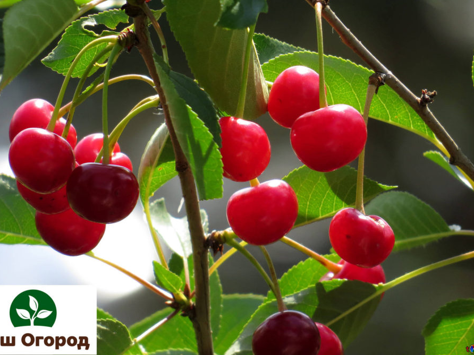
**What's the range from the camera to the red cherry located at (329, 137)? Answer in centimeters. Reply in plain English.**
It's 21.5 centimetres away.

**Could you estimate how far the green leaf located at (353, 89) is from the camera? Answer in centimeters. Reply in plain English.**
That's 26.8 centimetres.

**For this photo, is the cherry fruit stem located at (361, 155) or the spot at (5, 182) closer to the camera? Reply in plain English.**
The cherry fruit stem located at (361, 155), by the look of it.

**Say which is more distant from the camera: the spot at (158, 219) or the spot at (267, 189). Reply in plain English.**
The spot at (158, 219) is farther.

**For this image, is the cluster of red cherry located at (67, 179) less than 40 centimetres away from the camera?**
Yep

